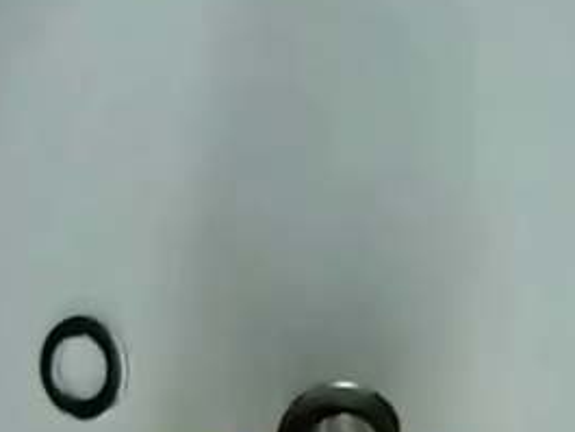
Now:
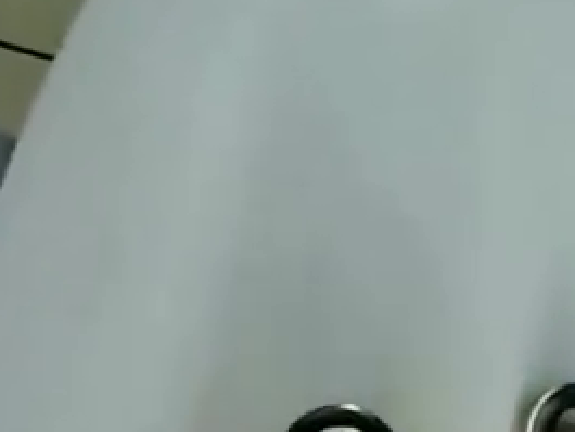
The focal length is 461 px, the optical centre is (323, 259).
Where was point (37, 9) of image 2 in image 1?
out of view
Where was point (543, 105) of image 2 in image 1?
[355, 47]
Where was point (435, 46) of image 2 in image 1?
[235, 0]
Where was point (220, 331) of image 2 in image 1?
[6, 316]
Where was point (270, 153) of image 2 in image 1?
[55, 135]
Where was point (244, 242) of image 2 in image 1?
[26, 227]
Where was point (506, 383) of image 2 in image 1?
[280, 373]
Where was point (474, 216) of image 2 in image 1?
[247, 180]
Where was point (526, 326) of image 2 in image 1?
[305, 307]
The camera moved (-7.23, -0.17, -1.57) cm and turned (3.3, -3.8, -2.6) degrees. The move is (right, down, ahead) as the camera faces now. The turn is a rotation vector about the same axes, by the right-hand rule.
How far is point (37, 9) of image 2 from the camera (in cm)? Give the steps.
Match in image 1: out of view, so can't triangulate
Depth by eye ≈ 128.3 cm
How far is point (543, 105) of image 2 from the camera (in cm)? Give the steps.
Match in image 1: (355, 47)
Lens distortion: too large to triangulate
Depth by eye ≈ 18.3 cm
